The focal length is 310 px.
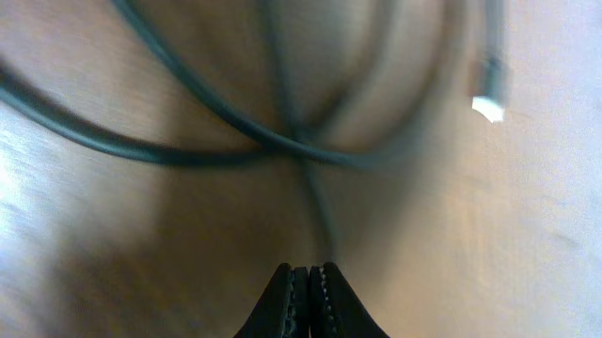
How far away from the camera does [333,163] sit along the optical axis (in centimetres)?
12.2

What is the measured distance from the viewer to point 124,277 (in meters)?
0.09

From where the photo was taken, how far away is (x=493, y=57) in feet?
0.58

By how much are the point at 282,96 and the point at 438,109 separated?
91mm

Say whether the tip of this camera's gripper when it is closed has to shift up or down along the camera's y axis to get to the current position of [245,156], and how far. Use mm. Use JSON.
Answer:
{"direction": "up", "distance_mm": 38}

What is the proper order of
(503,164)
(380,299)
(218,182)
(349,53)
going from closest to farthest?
(218,182) → (349,53) → (380,299) → (503,164)

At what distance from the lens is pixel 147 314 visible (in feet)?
0.30

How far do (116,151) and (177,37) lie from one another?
35 millimetres

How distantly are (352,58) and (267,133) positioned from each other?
0.152ft

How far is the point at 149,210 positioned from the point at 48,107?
35 mm

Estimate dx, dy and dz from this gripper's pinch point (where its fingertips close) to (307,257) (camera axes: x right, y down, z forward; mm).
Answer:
(2, 2, 28)

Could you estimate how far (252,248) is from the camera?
0.11 metres

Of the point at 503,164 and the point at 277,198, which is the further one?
the point at 503,164

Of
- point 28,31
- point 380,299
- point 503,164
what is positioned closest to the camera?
point 28,31

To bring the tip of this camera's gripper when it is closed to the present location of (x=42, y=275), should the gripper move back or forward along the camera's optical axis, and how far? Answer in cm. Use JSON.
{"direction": "back", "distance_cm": 1.9}

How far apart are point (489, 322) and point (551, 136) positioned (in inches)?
6.20

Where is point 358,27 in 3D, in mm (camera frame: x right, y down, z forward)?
(21, -55, 118)

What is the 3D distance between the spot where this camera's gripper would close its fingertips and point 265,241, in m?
0.02

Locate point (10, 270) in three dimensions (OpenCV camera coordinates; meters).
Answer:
(-0.070, 0.024, 0.072)

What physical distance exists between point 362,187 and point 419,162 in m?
0.04

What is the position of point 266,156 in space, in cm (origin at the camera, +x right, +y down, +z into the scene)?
(-1.3, -0.5, 10.5)

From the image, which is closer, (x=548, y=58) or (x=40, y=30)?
(x=40, y=30)

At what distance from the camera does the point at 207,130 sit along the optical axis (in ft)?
0.30

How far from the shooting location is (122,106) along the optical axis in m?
0.08

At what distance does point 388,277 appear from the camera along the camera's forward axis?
0.15m

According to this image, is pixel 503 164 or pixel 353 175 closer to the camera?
pixel 353 175

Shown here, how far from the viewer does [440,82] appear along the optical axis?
152mm
